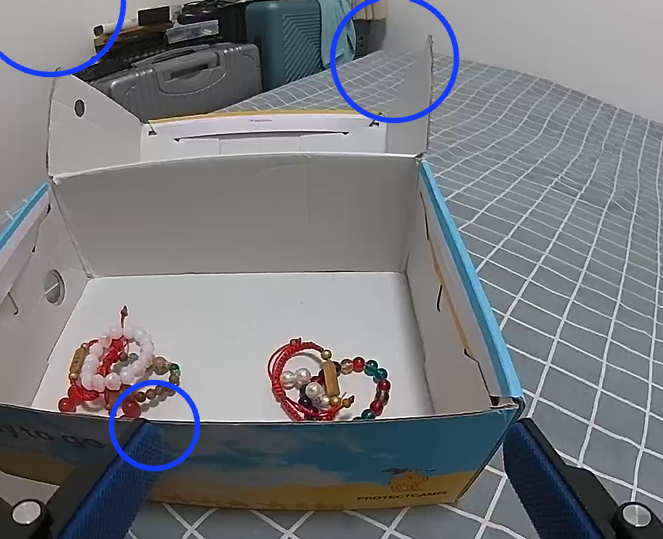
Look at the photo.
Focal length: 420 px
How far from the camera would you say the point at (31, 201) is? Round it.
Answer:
About 29 cm
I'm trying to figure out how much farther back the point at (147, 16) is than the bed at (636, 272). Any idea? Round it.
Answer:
About 43 cm
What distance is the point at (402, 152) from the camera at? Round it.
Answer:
About 44 cm
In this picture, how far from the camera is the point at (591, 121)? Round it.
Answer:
About 87 cm
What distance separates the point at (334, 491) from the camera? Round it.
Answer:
About 20 cm
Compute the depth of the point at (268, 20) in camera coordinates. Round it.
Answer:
About 98 cm
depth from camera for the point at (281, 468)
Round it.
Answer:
About 18 cm
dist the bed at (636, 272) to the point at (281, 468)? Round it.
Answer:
About 49 cm
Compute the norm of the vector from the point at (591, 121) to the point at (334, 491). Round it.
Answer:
About 106 cm
